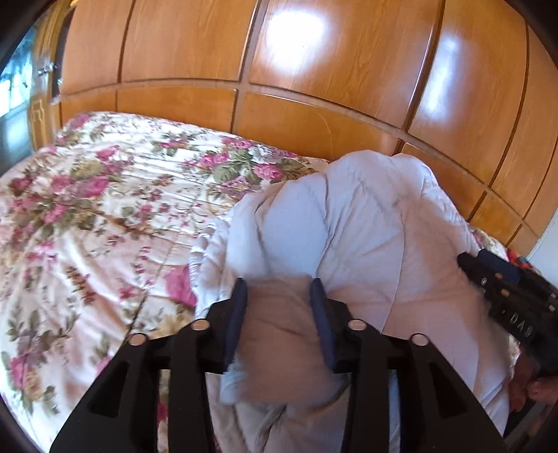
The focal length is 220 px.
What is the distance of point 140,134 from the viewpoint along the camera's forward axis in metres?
0.37

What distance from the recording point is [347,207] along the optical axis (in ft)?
0.49

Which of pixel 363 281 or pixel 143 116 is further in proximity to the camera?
pixel 143 116

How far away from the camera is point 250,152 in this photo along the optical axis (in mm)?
378

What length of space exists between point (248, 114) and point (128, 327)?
46.8 centimetres

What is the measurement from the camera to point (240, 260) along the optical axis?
0.13m

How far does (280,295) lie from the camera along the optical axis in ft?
0.39

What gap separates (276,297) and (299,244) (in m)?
0.04

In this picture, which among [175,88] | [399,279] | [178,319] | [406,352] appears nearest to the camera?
[406,352]

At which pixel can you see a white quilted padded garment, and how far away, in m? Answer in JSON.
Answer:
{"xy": [366, 223], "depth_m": 0.143}

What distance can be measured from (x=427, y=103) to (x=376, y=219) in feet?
1.49

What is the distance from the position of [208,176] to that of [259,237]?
0.22 metres

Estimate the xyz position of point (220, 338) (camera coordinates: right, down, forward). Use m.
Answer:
(-0.022, 0.040, 0.072)

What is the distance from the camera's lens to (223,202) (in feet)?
0.90

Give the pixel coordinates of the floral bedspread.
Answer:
[87, 216]

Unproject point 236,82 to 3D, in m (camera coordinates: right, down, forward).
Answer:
(-0.094, -0.336, 0.389)

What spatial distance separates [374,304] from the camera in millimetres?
117

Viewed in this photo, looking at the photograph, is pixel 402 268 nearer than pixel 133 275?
Yes

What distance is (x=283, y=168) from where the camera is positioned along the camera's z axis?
1.226 feet
